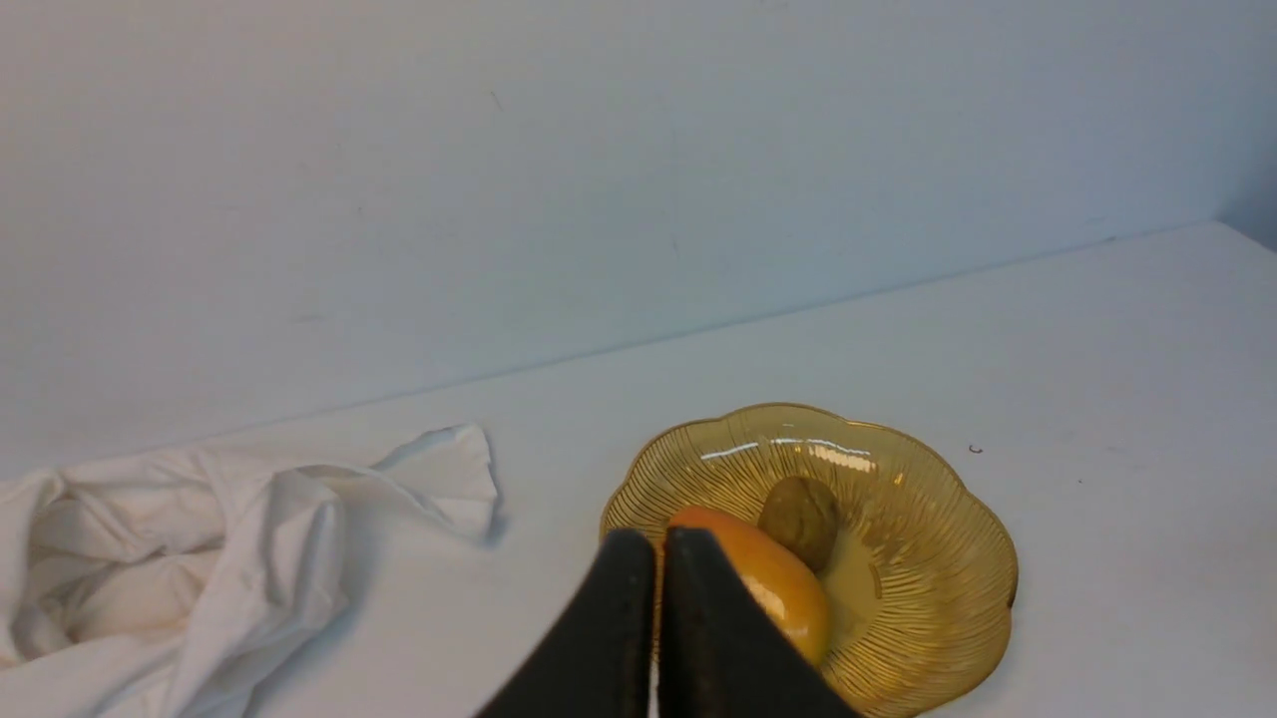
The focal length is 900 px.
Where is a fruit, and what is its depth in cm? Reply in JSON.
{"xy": [782, 584], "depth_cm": 49.8}
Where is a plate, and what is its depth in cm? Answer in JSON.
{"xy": [920, 576], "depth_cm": 56.4}
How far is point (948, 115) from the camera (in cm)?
73.4
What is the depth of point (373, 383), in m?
0.696
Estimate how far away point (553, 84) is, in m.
0.595
